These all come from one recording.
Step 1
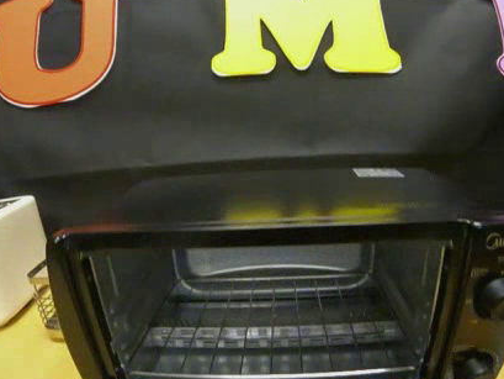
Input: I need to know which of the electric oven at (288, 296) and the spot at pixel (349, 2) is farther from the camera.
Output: the spot at pixel (349, 2)
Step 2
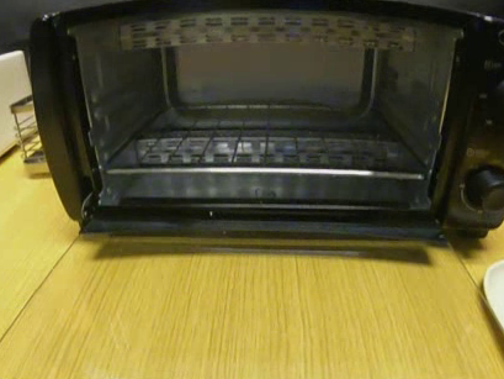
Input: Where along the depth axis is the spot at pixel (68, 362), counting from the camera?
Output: 18.2 cm
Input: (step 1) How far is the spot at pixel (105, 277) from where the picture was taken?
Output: 25.6 cm
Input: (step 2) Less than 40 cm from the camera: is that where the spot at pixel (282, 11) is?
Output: yes
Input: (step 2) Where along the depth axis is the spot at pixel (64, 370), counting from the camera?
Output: 17.6 cm
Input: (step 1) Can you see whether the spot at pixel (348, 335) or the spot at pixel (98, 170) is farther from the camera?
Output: the spot at pixel (98, 170)
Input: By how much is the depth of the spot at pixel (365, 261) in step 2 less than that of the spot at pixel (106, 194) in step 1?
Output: 36.8 cm
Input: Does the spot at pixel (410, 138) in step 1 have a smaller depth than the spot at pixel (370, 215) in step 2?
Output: no
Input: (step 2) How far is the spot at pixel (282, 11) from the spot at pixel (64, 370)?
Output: 24.9 cm
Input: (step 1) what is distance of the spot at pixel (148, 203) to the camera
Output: 29.5 cm
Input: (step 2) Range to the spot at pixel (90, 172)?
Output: 25.9 cm
